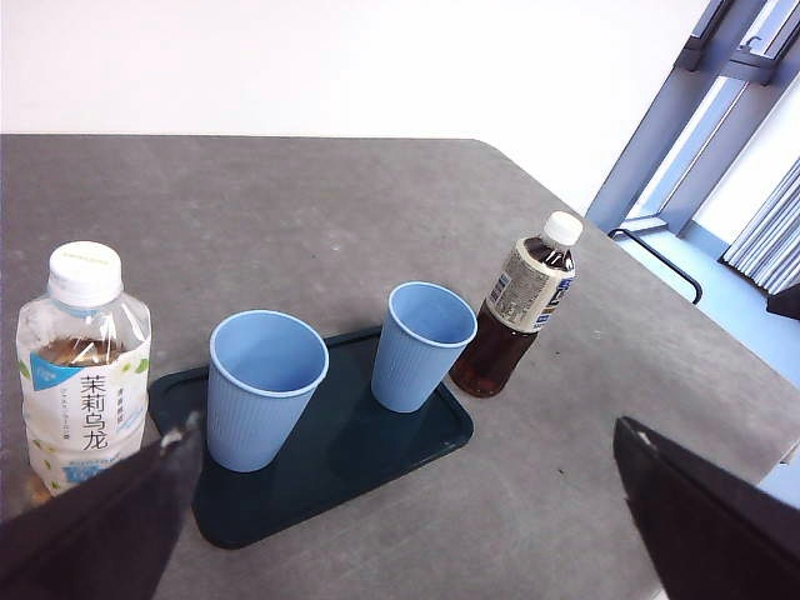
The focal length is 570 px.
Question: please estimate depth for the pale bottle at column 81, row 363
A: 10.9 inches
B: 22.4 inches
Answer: A: 10.9 inches

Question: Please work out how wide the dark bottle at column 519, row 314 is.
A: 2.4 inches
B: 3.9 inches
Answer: A: 2.4 inches

